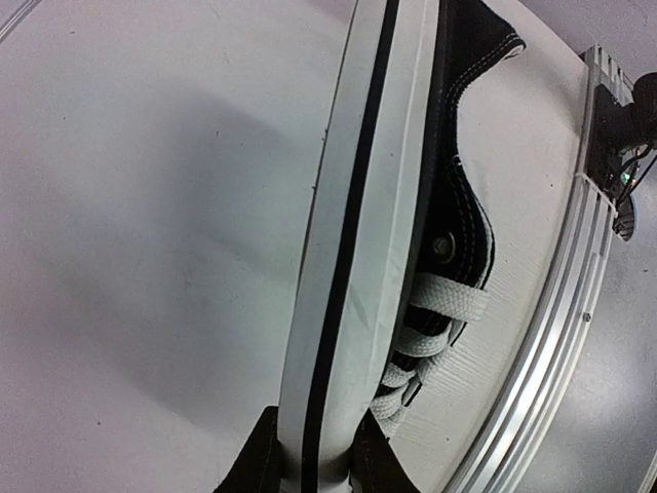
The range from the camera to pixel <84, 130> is 26.4 cm.
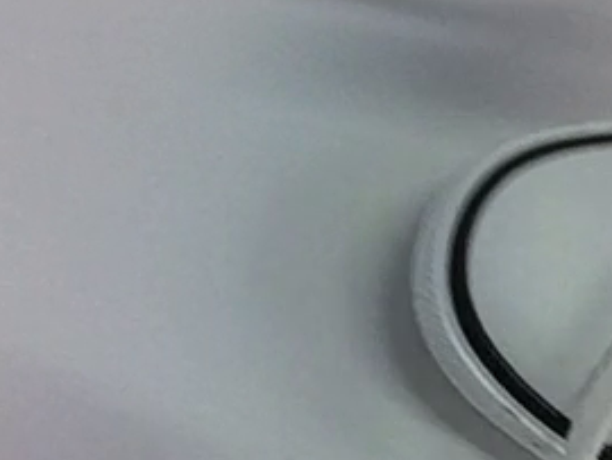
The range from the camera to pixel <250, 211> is 20.9 cm.
